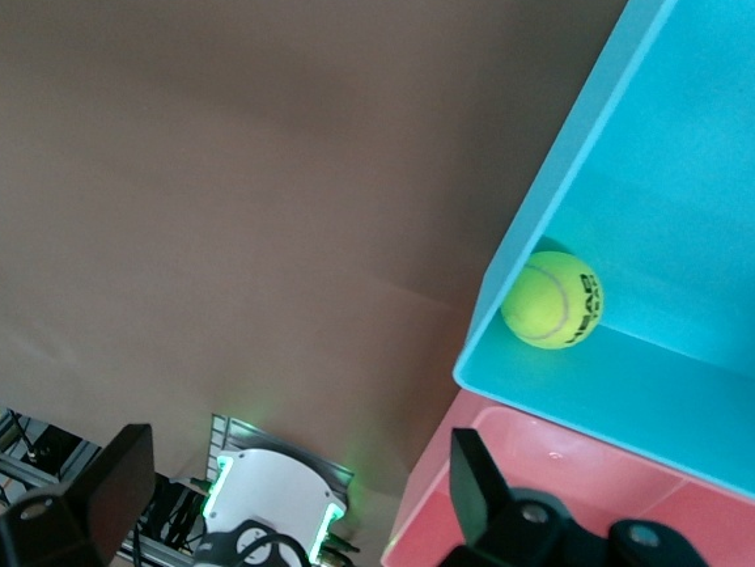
Query: Project the fingertip-to-blue bin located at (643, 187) vector onto the approach axis: how long is it?
Options: 81 millimeters | 162 millimeters | 326 millimeters
Result: 162 millimeters
Query: Depth estimate for the tennis ball, please.
Options: 1337 millimeters | 2722 millimeters | 657 millimeters | 323 millimeters
Result: 323 millimeters
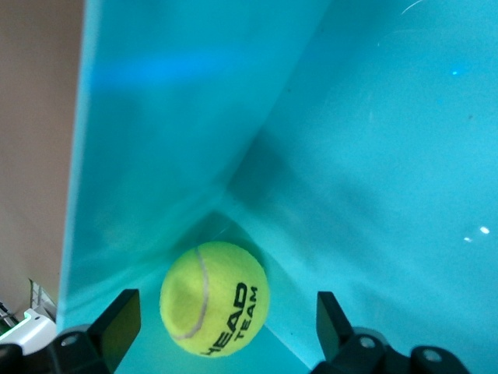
Query: Depth estimate for the tennis ball, please.
Options: 156 millimeters | 252 millimeters
Result: 156 millimeters
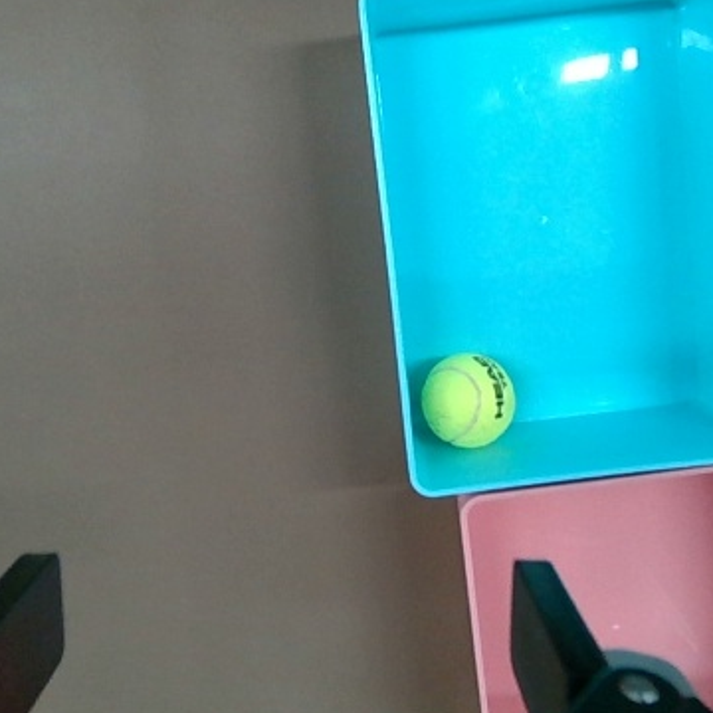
Query: Depth estimate for the yellow-green tennis ball, please.
Options: 261 millimeters | 1042 millimeters | 522 millimeters
Result: 522 millimeters
